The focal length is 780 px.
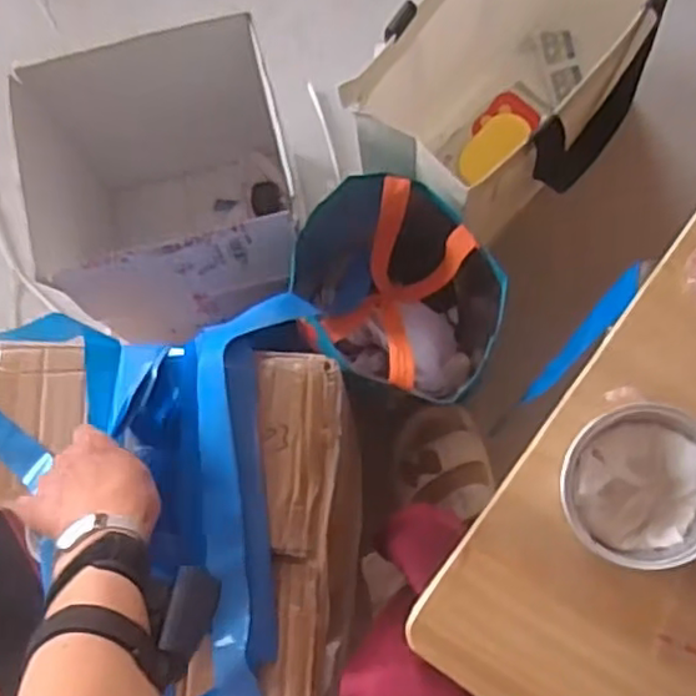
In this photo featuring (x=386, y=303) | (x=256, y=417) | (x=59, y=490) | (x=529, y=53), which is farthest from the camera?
(x=529, y=53)

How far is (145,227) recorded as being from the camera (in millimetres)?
1118

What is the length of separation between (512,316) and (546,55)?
0.333 m

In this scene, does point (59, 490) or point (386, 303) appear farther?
point (386, 303)

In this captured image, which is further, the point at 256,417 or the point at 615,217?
the point at 615,217

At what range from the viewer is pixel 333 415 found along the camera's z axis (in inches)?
26.11

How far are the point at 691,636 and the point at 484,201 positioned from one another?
1.821 feet

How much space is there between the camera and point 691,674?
39.3cm

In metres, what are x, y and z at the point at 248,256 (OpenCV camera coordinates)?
(-0.100, -0.087, 0.821)

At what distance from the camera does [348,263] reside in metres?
0.930

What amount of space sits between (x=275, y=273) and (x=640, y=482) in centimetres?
51.8

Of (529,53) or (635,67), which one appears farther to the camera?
(529,53)

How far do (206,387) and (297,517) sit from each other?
132 mm

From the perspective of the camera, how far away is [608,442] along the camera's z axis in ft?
1.313

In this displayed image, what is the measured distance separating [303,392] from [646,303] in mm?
302

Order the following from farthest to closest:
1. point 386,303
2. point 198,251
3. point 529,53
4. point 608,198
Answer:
point 529,53 > point 608,198 > point 386,303 > point 198,251

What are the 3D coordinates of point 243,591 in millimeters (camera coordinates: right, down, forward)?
(-86, 200, 617)

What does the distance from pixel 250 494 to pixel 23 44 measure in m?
0.836

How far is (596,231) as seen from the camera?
99.8 centimetres

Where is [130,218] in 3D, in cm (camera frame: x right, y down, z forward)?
(-29.6, -16.7, 111.1)

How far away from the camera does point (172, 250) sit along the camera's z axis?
793 millimetres

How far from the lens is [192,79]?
3.324 ft

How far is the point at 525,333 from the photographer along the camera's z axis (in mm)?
1044
